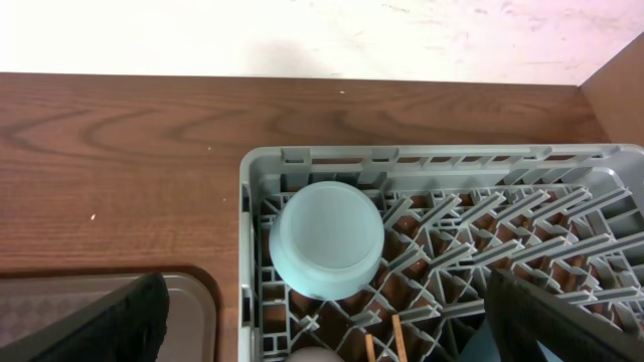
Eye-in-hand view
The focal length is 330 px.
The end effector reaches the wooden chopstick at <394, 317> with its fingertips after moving 0.08 m right, 0.20 m down and 0.18 m forward.
